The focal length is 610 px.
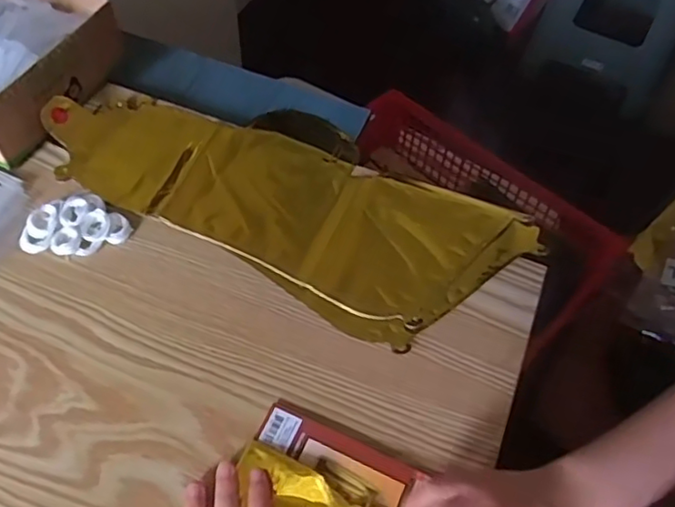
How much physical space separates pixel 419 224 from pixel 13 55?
0.394 m

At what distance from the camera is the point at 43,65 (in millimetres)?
543

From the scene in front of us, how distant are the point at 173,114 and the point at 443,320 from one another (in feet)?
1.100

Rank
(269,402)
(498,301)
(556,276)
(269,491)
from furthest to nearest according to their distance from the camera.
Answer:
(556,276)
(498,301)
(269,402)
(269,491)

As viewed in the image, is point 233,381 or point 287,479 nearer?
point 287,479

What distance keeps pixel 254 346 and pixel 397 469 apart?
14.2 centimetres

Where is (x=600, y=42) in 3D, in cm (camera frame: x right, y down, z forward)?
(80.0, -64.1, 185.9)

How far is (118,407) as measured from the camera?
44.0cm

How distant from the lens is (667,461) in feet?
1.302

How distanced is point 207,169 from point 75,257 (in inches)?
5.46

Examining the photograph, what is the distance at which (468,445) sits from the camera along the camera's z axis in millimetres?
440

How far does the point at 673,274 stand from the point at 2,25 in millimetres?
874

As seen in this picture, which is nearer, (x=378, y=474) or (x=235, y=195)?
(x=378, y=474)

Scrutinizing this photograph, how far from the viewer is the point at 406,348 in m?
0.477

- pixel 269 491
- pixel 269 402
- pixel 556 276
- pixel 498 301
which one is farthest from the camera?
pixel 556 276

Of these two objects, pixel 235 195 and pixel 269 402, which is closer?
pixel 269 402

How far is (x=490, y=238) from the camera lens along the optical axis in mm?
544

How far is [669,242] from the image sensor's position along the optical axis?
0.906m

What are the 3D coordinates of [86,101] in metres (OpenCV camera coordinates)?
(-0.251, -0.152, 0.606)

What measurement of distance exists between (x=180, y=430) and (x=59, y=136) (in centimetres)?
30.7

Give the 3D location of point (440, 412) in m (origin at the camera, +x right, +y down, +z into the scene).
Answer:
(0.077, 0.118, 0.452)

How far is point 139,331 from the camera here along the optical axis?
47.7 centimetres

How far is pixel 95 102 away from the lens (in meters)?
0.611
